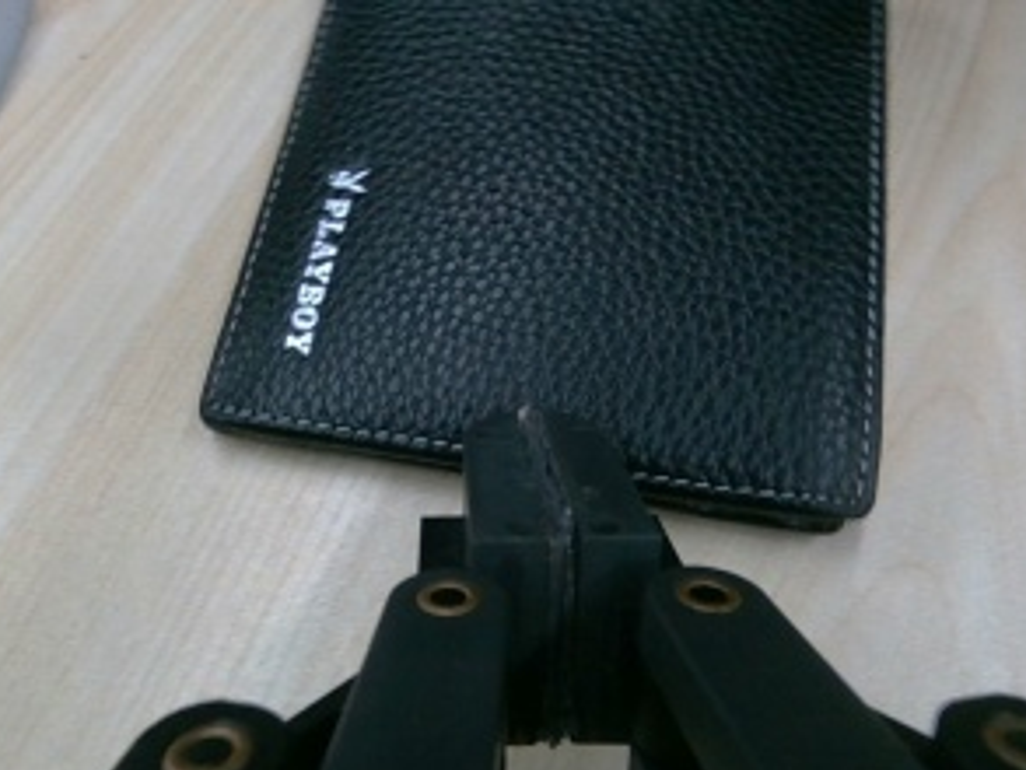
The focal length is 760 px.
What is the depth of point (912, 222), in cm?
13.1
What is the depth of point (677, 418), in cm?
11.0
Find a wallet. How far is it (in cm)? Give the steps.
Pixel: (569, 229)
Endpoints: (249, 253), (879, 265)
Span in pixels = sqrt((879 - 249)**2 + (265 - 253)**2) = 630 px
Physical span ~ 10.0 cm
Distance = focal length * physical span / span in pixels = 760 * 10.0 / 630 = 12.1 cm
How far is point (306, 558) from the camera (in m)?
0.115
